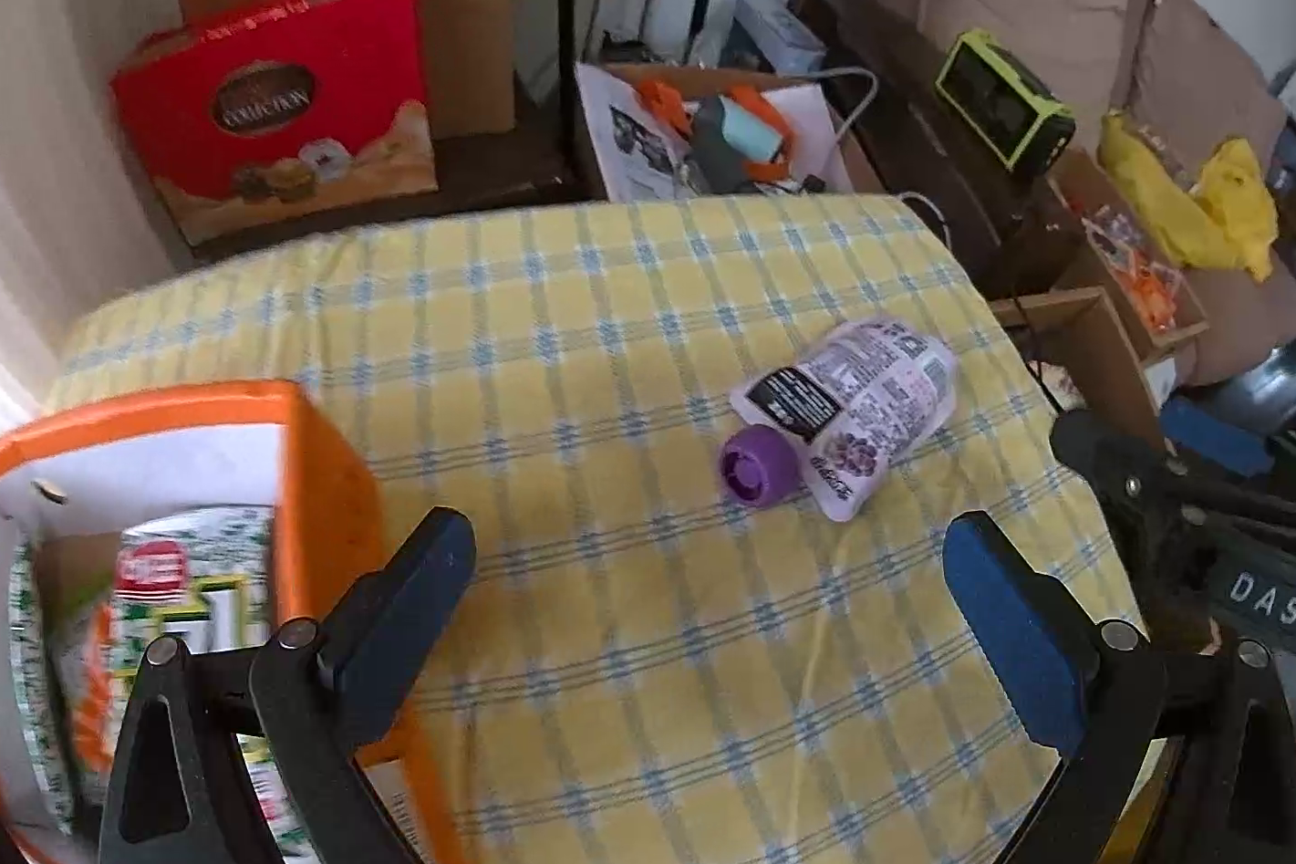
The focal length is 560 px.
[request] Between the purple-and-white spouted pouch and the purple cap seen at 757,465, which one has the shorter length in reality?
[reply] The purple cap.
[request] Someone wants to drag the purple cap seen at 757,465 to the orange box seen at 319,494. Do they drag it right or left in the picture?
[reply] Left.
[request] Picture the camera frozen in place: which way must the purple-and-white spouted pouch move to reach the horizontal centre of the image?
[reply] Left.
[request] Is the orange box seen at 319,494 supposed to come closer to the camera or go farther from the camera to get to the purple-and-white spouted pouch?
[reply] Farther.
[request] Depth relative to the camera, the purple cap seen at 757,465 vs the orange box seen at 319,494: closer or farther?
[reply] Farther.
